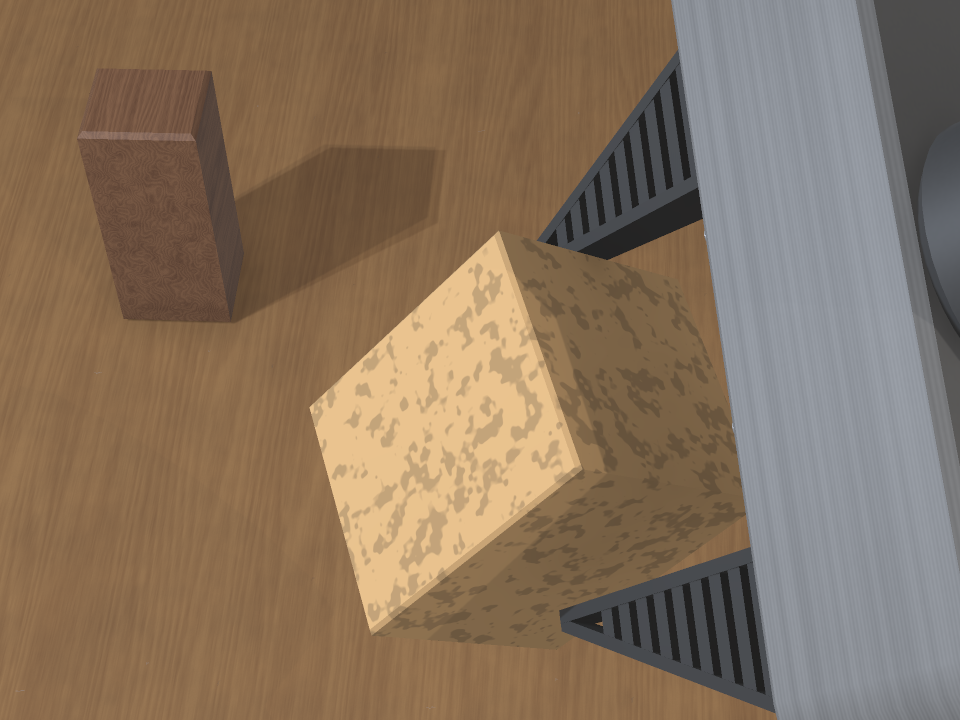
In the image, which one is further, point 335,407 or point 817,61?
point 335,407

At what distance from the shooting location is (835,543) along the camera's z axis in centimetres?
28.5

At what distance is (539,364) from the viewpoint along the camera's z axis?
336mm

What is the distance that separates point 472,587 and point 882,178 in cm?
11.4

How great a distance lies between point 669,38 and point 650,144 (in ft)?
4.903

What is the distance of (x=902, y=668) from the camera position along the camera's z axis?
0.273 meters

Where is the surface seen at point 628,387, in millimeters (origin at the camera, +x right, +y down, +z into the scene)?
(27, 5, 349)

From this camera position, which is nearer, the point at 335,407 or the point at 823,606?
the point at 823,606

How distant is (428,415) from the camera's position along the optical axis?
1.168 feet

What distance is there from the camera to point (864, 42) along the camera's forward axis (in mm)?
296

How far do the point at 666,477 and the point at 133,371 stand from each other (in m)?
1.267

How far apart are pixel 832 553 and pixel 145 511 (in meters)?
1.233

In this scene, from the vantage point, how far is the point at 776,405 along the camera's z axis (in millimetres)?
298

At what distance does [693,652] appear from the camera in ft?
1.073

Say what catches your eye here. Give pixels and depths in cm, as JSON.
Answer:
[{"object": "box", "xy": [527, 447], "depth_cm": 33.5}]

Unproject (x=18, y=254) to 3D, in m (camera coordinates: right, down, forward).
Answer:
(-0.402, -0.092, 1.655)

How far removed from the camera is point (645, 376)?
35.5cm

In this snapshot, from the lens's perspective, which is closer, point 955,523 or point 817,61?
point 955,523
